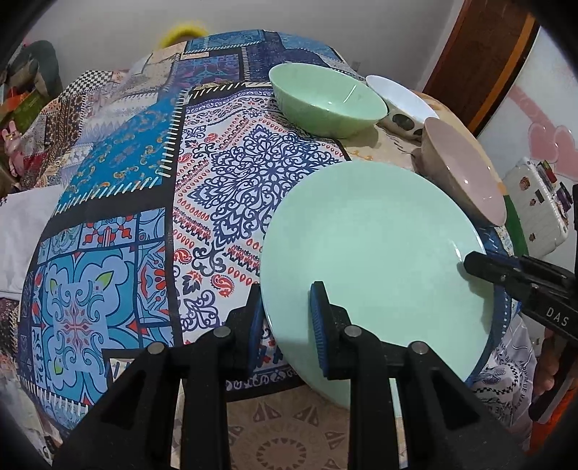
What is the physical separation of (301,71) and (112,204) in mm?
280

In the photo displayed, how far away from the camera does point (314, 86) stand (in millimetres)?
260

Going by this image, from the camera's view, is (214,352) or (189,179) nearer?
(214,352)

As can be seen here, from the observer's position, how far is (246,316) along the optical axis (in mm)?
89

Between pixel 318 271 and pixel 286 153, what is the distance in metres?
0.116

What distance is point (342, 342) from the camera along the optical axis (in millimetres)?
73

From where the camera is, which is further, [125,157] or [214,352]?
[125,157]

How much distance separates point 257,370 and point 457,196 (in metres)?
0.224

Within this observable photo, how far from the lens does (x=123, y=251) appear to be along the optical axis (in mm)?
142

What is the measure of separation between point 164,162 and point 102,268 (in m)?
0.121

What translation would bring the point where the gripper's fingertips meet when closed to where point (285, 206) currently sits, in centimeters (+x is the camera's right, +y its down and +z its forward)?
(-0.3, -5.1, 0.5)

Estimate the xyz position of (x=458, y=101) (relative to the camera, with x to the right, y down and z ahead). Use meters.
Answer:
(1.499, -1.173, 1.277)

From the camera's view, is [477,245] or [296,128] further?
[296,128]

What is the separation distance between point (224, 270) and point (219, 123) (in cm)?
17.6

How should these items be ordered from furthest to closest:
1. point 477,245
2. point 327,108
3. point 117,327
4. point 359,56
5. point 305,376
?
point 359,56 → point 327,108 → point 477,245 → point 117,327 → point 305,376

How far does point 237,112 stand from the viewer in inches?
8.96

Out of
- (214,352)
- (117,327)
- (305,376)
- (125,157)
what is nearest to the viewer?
(214,352)

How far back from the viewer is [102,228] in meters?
0.146

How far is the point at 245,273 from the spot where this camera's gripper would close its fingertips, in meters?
0.035

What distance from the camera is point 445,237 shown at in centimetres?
15.8

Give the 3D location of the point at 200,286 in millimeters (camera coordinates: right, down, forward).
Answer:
(-62, 36, 142)

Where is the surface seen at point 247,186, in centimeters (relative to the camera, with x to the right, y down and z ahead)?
(-3.4, -3.9, 17.6)

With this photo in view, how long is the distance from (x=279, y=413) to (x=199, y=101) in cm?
34.4

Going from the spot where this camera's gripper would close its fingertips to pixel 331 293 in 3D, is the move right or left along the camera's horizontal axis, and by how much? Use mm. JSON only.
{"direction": "right", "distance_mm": 25}

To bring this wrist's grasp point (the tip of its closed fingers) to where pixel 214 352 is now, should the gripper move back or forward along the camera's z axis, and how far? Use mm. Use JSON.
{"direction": "back", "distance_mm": 66}

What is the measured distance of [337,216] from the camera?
14.9cm

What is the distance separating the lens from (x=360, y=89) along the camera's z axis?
0.818 ft
